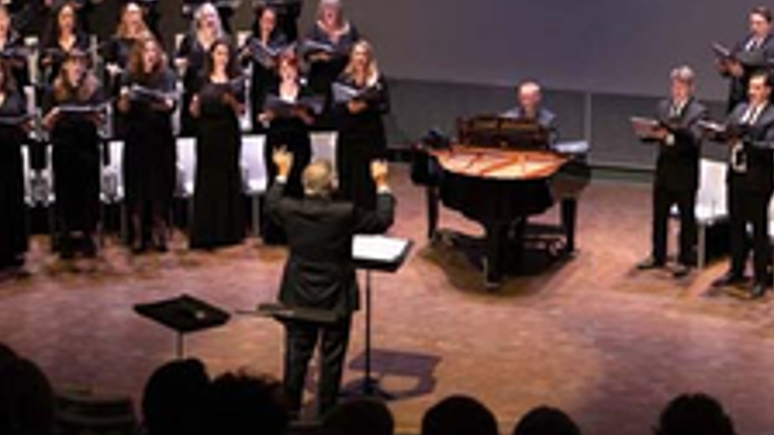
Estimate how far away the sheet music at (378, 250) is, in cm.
841.4
